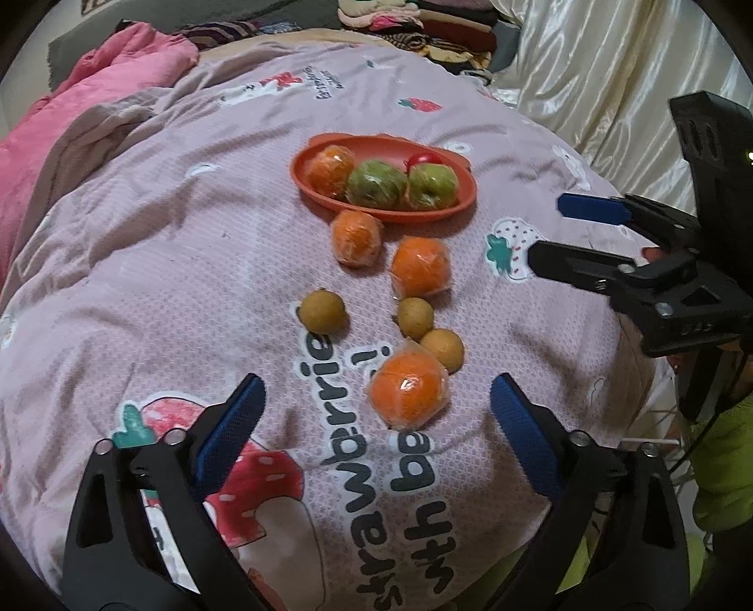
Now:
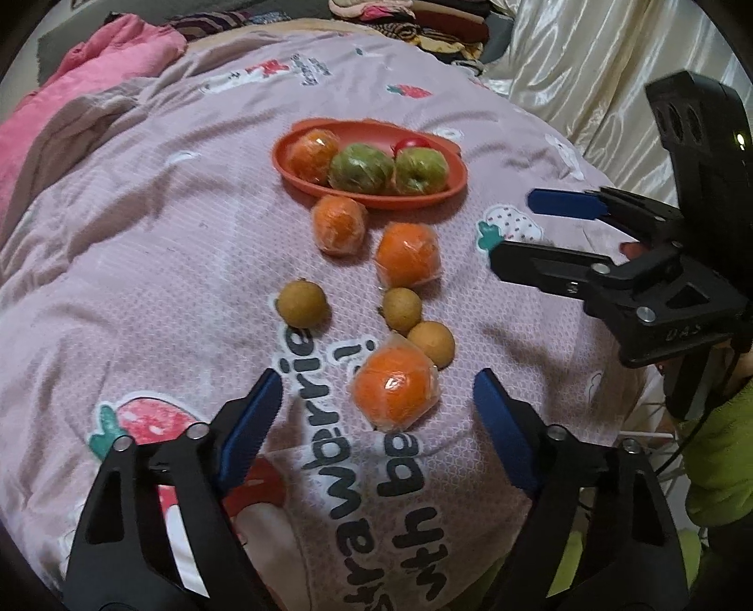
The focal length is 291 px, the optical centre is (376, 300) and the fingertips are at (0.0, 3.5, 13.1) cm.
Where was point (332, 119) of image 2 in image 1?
[347, 134]
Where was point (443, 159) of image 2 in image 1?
[453, 174]
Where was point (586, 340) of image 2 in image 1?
[590, 347]
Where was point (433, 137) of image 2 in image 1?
[444, 152]
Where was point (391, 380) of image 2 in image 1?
[405, 382]
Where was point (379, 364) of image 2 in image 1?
[394, 368]
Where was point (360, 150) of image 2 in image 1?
[375, 166]
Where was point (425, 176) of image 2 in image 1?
[436, 192]
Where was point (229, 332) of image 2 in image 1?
[253, 338]
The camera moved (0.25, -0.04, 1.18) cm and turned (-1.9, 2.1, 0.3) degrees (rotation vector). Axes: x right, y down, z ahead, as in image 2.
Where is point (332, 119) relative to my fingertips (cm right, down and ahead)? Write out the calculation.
Match in image 1: (347, 134)
Lens distortion: too large to triangulate
Depth by eye: about 23.9 cm
Right of the camera: about -4.2 cm
Down from the camera: about -17.5 cm
Offset = (right, down, depth) - fingertips = (-4.2, -17.5, 23.9) - (0.0, 3.5, 13.1) = (-4.2, -21.0, 10.8) cm
If I closed now, would that point be between the fingertips? no
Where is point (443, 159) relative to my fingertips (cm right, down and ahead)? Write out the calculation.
Match in image 1: (453, 174)
Lens distortion: too large to triangulate
Depth by eye: about 19.2 cm
Right of the camera: about 4.9 cm
Down from the camera: about -10.4 cm
Offset = (right, down, depth) - fingertips = (4.9, -10.4, 19.2) - (0.0, 3.5, 13.1) = (4.9, -13.9, 6.1) cm
If I closed now, would that point be between the fingertips? no
